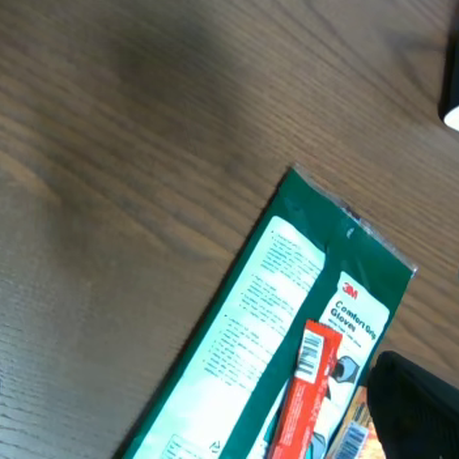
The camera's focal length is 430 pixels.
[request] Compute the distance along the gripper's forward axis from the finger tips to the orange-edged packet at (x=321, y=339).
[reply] About 16.5 centimeters, forward only.
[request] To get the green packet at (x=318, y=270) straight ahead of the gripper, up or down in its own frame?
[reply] In the gripper's own frame, pointing straight at the green packet at (x=318, y=270) requires the gripper to move down.
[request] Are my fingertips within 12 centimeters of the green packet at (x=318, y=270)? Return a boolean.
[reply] false
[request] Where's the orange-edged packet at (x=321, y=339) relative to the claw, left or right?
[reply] Going by the photo, right.
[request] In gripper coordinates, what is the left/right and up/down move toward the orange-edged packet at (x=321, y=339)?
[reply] The gripper should go 9.7 centimeters right and 13.4 centimeters down.
